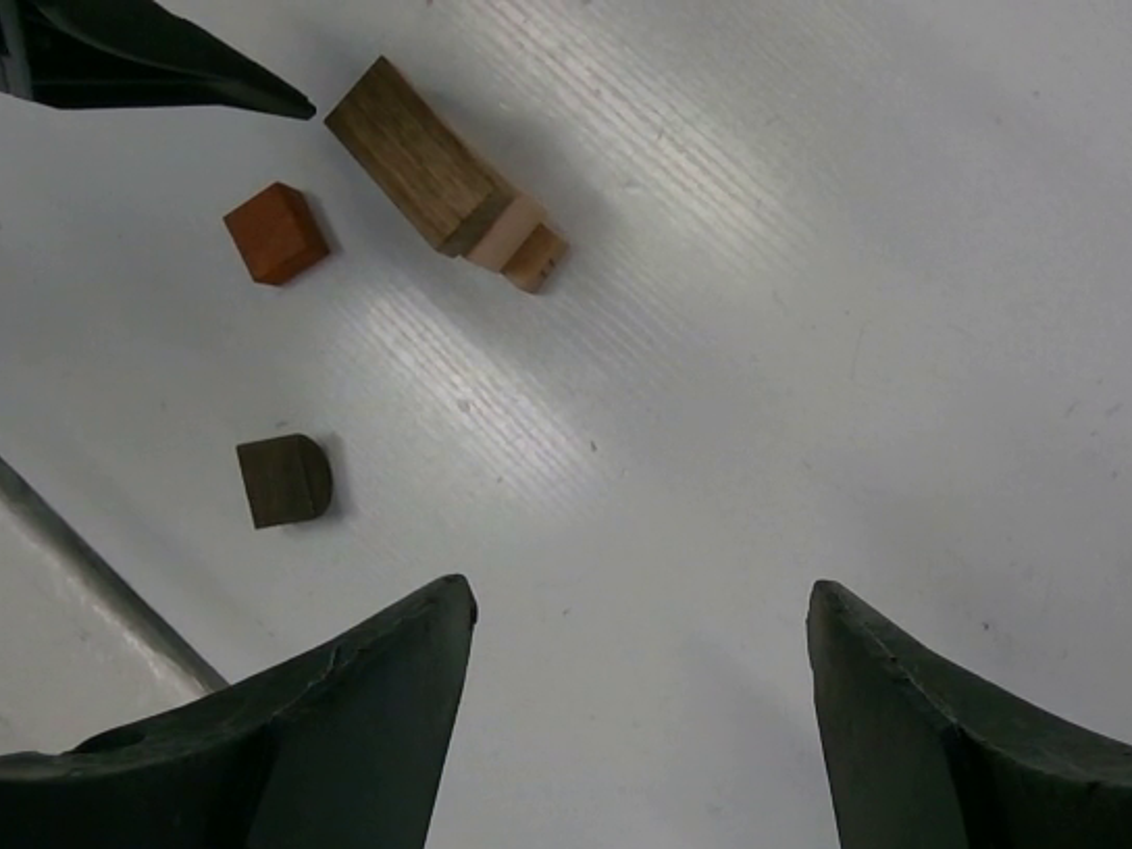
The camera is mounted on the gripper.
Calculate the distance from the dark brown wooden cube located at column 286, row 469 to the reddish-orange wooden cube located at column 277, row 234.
9.3cm
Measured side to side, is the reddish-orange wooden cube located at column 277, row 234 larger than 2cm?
Yes
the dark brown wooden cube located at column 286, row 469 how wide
3.3cm
